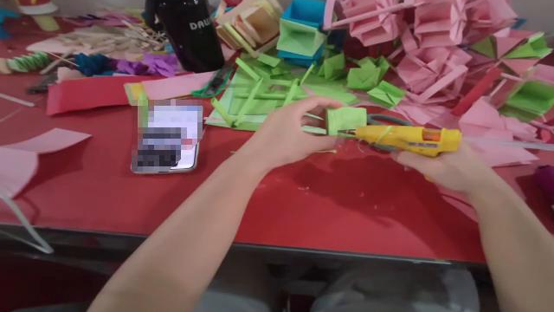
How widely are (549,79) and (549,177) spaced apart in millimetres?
184

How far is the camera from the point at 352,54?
55.2cm

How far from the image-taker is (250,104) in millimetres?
445

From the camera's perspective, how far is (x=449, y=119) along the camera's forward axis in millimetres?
439

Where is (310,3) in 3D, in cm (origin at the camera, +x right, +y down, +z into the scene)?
(5.9, -36.1, 44.6)

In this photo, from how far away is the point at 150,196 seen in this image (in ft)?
1.17

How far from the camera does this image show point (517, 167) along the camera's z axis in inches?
14.96

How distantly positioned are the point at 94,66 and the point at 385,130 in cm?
53.1

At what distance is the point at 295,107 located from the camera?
0.984 ft

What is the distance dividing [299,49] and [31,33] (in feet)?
2.11

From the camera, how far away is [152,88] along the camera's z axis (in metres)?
0.47

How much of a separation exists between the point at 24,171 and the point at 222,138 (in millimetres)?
242

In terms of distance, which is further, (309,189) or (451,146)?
(309,189)

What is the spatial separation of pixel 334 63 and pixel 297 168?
0.28 metres

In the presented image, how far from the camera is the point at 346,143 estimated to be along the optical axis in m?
0.40

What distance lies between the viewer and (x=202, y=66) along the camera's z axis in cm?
51.0

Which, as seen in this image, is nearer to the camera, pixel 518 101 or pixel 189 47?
pixel 518 101

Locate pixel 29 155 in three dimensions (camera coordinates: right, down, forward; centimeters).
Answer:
(-31.1, -0.4, 36.1)

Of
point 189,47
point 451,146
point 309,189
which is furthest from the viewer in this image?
point 189,47

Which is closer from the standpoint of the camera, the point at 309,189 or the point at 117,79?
the point at 309,189

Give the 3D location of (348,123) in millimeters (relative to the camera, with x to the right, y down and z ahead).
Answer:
(90, -55, 335)

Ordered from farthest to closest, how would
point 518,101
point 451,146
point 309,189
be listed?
1. point 518,101
2. point 309,189
3. point 451,146

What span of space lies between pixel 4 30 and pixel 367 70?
82.5 cm
